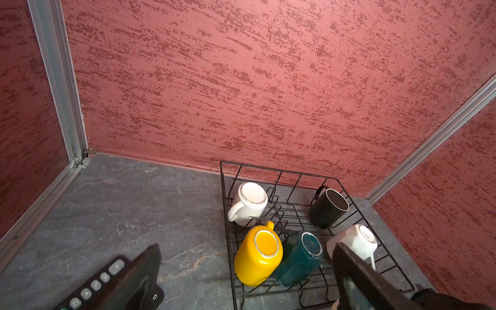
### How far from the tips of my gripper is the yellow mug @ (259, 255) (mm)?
264mm

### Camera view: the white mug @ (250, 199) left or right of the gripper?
right

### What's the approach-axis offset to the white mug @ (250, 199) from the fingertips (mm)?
282mm

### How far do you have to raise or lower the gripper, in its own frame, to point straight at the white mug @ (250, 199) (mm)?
down 204mm

